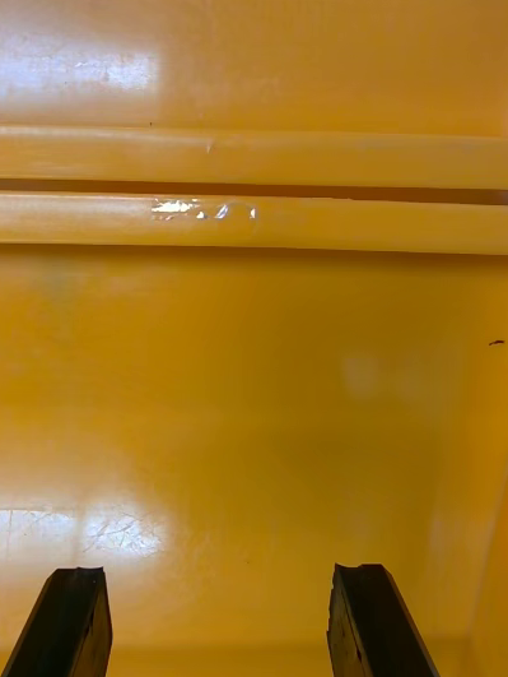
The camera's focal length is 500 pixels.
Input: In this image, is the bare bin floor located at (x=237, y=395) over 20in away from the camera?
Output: no
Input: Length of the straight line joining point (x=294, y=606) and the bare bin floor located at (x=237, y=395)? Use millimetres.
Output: They're about 132mm apart.
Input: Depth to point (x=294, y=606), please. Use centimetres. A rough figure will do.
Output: Point (x=294, y=606) sits about 28cm away.
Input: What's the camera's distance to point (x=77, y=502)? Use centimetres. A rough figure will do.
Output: I'd say 24cm.
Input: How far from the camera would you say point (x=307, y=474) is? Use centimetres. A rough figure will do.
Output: About 25cm from the camera.
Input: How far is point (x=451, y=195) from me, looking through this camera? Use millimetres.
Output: Approximately 156mm.
